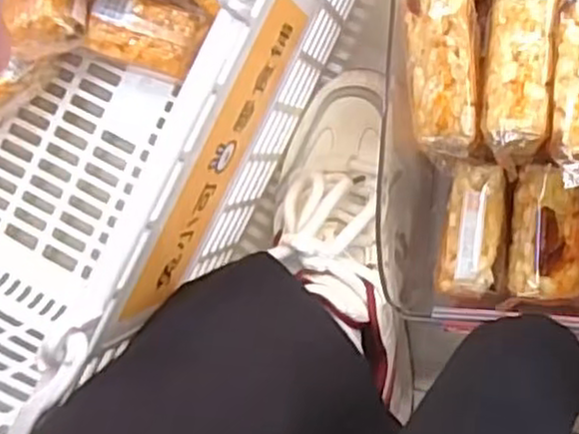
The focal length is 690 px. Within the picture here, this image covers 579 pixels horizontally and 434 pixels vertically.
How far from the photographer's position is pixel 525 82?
31.3cm

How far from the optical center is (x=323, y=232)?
0.41 meters

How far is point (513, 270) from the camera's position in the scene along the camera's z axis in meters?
0.38

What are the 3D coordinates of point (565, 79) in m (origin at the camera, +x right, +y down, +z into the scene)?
(0.131, -0.065, 0.306)

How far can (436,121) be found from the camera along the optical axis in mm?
337

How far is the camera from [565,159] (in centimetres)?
30.5

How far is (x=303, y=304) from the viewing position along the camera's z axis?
361mm

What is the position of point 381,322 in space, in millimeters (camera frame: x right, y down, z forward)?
(56, 59, 403)

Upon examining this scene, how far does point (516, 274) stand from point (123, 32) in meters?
0.32

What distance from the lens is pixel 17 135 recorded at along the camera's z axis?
0.57 m

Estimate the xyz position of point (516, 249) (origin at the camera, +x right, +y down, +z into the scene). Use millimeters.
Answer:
(129, 19, 378)

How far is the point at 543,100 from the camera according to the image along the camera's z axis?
312 mm

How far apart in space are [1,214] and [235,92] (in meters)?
0.30

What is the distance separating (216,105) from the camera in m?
0.33
